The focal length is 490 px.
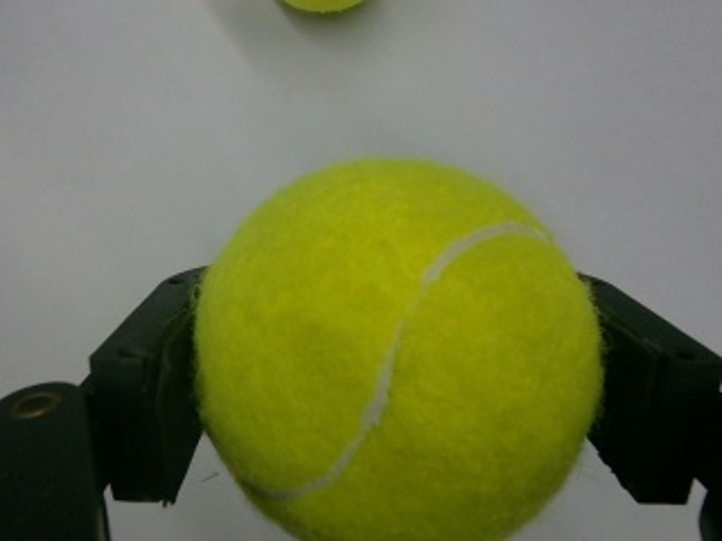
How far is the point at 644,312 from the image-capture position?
8.6 centimetres

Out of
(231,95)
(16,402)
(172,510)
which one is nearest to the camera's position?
(16,402)

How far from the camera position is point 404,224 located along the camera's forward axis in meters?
0.067

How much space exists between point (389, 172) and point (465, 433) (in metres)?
0.039

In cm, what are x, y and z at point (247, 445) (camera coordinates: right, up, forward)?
(-1.6, -2.4, 6.7)

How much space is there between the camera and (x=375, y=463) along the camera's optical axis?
62mm

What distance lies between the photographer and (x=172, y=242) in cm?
18.4

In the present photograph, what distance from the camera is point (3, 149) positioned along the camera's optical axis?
18.6 cm

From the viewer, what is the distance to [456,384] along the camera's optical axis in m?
0.062

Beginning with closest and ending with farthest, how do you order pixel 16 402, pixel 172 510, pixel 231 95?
1. pixel 16 402
2. pixel 172 510
3. pixel 231 95

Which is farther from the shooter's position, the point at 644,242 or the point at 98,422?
the point at 644,242

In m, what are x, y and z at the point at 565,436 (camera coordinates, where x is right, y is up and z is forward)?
(0.028, -0.023, 0.068)

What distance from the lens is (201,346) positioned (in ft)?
0.245

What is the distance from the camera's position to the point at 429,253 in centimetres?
6.5

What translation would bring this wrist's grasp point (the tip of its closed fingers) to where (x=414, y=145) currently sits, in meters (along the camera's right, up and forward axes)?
(0.018, 0.060, 0.092)

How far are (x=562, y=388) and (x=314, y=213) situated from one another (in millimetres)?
42

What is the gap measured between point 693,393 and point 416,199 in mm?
49

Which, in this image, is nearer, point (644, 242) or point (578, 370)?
point (578, 370)

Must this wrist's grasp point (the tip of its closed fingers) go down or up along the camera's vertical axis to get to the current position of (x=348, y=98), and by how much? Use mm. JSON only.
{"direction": "up", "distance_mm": 81}

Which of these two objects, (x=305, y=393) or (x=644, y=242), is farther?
(x=644, y=242)

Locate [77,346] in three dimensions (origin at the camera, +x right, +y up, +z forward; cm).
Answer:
(-10.2, -2.7, 17.1)

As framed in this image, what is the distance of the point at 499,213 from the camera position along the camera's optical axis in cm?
7.3

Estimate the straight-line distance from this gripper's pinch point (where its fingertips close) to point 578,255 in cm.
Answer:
12.0

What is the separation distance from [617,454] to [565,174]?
0.151 m

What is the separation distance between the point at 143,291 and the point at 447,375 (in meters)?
0.148

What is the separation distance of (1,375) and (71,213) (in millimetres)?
64

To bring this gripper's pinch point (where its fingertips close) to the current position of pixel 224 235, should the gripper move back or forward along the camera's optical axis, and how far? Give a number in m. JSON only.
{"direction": "forward", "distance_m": 0.074}
